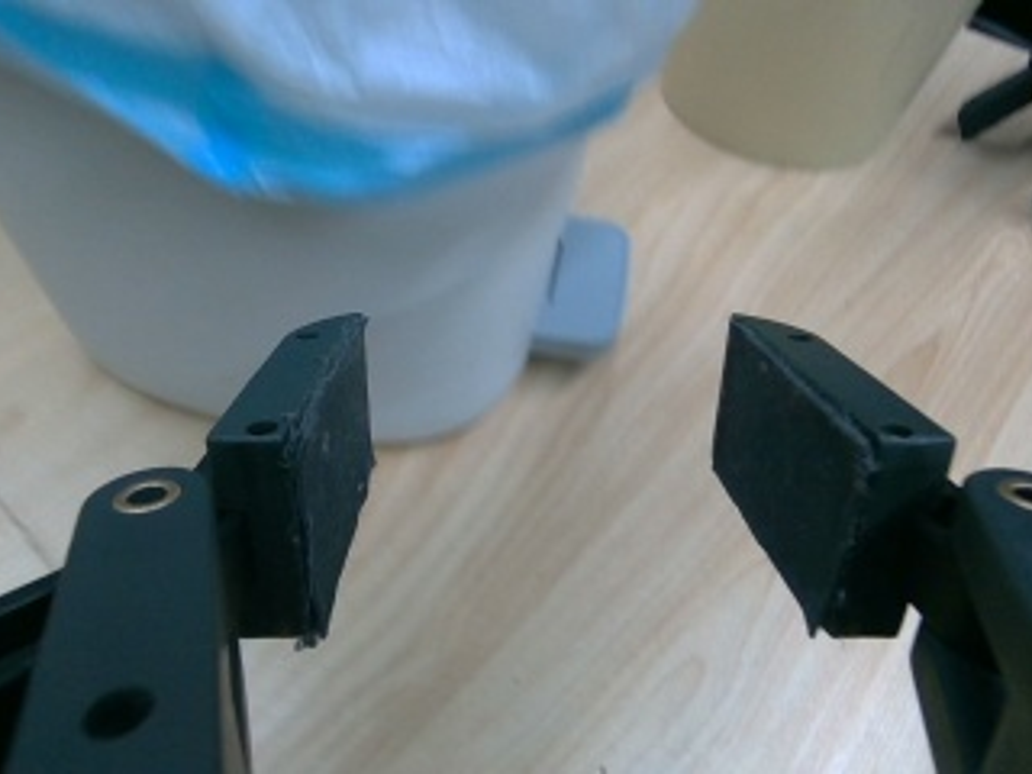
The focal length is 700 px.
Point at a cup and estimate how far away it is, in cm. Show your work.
Position in the image: (794, 72)
Endpoints: (662, 83), (920, 83)
Apparent span = 920 - 662 = 258 px
Actual span ~ 13.1 cm
Depth = focal length * actual span / apparent span = 700 * 13.1 / 258 = 35.5 cm
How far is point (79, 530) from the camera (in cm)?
6.8
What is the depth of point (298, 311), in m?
0.190
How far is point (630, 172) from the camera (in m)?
0.365
